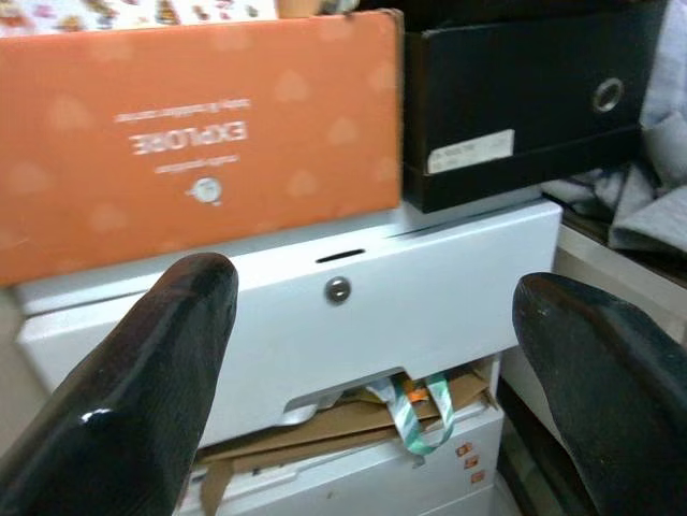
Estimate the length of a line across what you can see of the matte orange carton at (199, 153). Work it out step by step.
Real size: about 13.1 cm
Edges: (191, 25), (206, 244)
Size in pixels = sqrt((206 - 191)^2 + (244 - 25)^2) = 220 px
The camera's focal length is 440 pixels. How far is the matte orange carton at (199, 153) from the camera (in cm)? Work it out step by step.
Depth = focal length * real size / size in pixels = 440 * 13.1 / 220 = 26.2 cm
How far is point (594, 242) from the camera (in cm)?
36.4
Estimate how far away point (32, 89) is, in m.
0.226
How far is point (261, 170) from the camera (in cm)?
27.7
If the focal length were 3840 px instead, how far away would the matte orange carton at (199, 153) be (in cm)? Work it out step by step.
Depth = focal length * real size / size in pixels = 3840 * 13.1 / 220 = 228.7 cm
